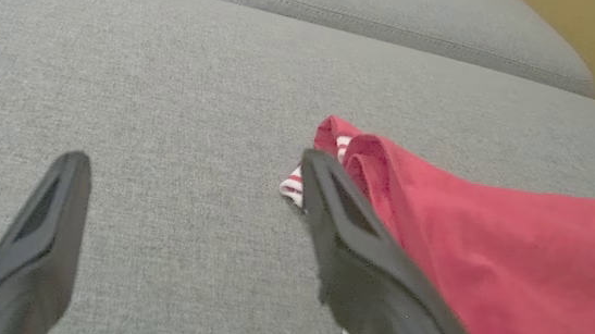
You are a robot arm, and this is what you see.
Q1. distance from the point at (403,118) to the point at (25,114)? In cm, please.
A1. 22.7

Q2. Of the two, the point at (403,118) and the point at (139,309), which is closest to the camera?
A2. point at (139,309)

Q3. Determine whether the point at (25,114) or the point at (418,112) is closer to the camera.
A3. point at (25,114)

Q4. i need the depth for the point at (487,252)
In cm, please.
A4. 21.5

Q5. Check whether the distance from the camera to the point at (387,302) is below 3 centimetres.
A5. Nope

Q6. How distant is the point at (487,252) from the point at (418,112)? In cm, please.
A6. 16.7

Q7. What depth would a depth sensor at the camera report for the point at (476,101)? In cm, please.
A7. 42.2

